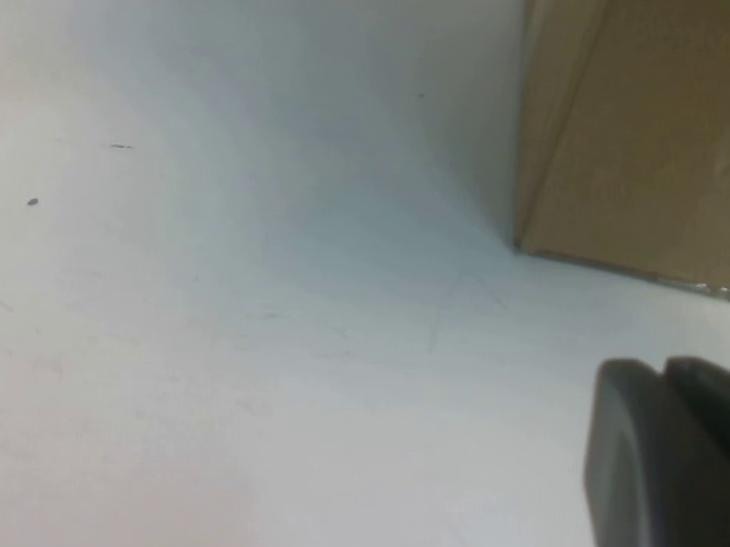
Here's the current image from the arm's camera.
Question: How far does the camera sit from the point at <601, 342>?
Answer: 30.7 centimetres

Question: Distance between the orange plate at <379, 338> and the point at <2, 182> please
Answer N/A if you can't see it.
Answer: N/A

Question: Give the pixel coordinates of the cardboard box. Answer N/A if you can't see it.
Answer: <667, 84>

